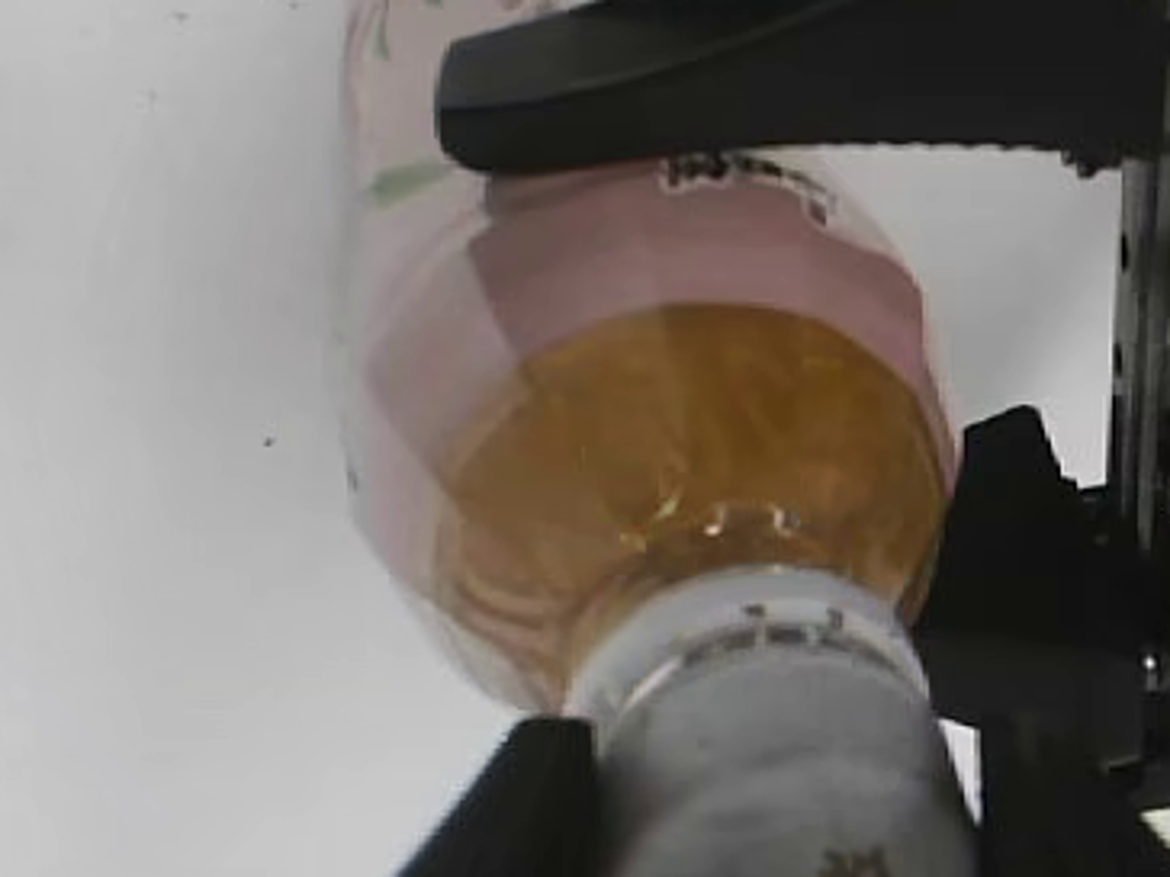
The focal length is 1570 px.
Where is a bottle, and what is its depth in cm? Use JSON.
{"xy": [654, 448], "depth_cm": 13.9}
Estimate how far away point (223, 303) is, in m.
0.306
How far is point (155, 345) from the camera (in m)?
0.306
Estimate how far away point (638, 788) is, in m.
0.114
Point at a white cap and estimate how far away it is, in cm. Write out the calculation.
Location: (789, 865)
Edges: (609, 827), (956, 779)
Apparent size = √((956 - 609)² + (827 - 779)²) = 350 px
Physical size ≈ 2.5 cm
Distance = focal length × physical size / apparent size = 1570 × 2.5 / 350 = 11.2 cm
